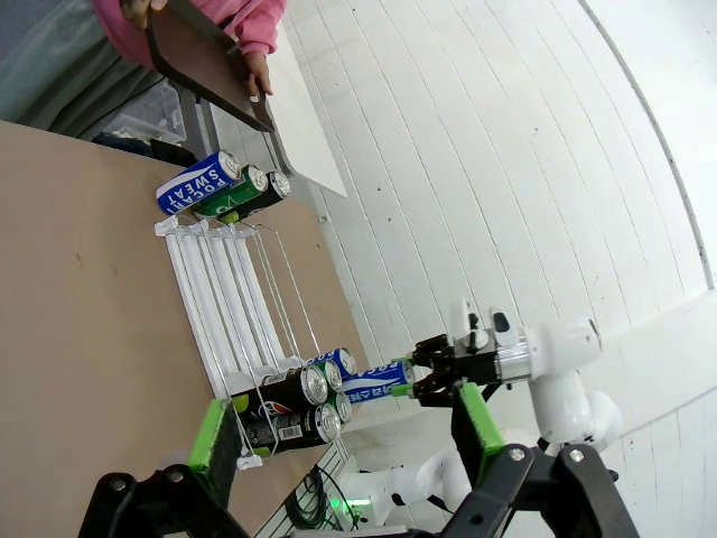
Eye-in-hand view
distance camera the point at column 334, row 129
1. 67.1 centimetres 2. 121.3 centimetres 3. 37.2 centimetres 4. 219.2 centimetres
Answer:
4. 219.2 centimetres
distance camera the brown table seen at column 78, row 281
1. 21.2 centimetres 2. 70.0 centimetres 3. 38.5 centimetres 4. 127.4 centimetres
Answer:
3. 38.5 centimetres
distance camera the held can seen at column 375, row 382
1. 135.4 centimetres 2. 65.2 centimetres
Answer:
2. 65.2 centimetres
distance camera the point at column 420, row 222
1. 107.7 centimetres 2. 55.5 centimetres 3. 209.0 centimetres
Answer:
3. 209.0 centimetres
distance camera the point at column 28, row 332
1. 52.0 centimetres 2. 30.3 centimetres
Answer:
2. 30.3 centimetres
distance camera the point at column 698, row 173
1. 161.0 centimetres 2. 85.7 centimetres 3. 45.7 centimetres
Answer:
1. 161.0 centimetres
